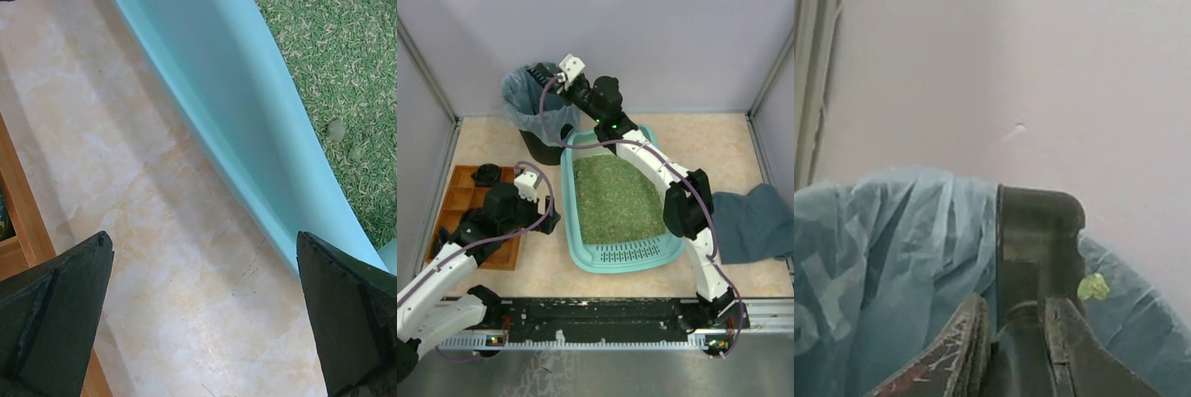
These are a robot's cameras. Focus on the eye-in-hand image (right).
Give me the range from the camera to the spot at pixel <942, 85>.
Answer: It's roughly 0.531 m from the lens.
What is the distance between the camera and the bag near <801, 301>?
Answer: Estimated at 0.314 m.
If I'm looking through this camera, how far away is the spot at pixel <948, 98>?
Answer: Maybe 0.527 m.
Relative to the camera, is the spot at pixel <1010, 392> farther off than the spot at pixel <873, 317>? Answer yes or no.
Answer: No
